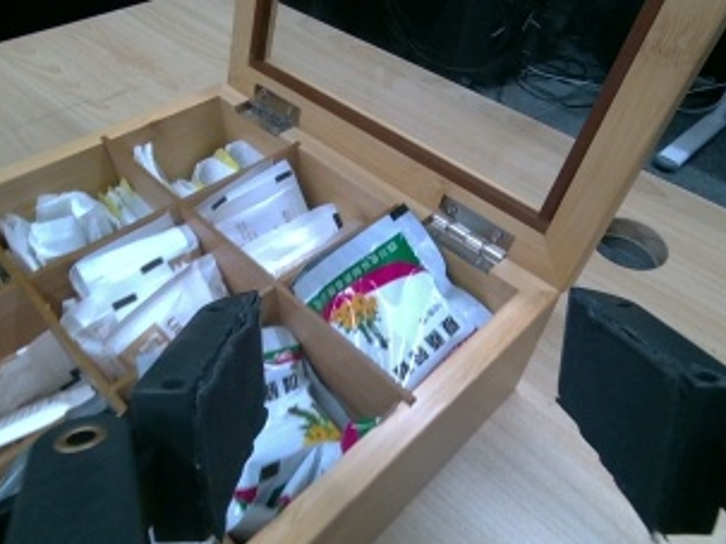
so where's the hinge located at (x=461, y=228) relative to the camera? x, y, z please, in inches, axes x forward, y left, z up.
(9.1, -1.6, 1.0)
